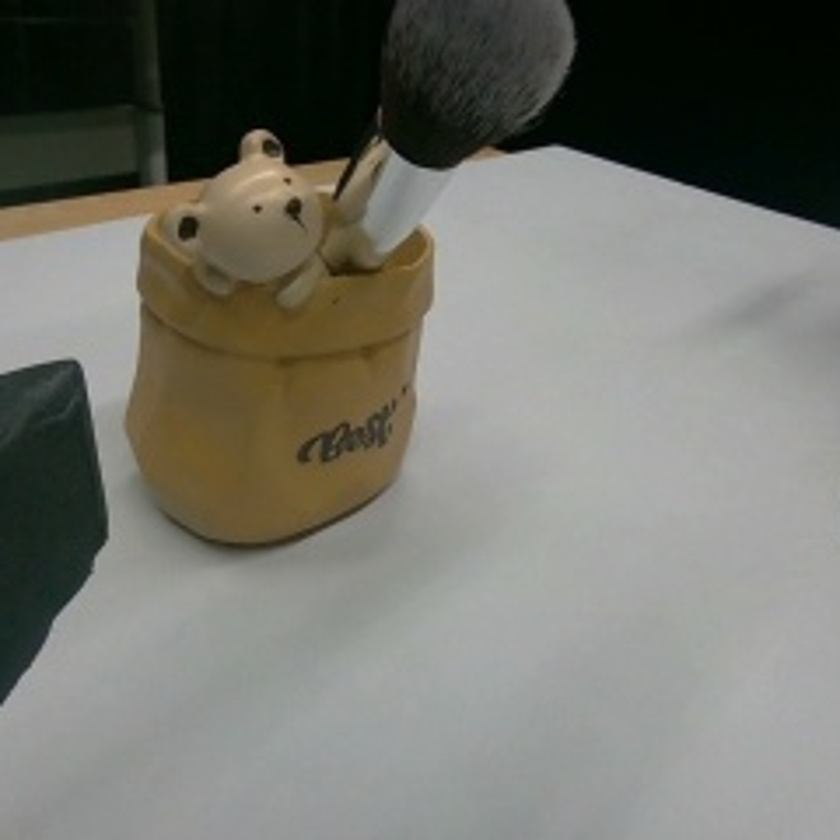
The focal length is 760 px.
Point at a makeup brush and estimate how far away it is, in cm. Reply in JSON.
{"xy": [477, 54], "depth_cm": 12.2}
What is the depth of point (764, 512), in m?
0.256
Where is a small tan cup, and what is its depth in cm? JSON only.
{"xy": [274, 390], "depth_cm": 18.6}
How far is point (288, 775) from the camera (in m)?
0.157
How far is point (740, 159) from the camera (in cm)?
105.9
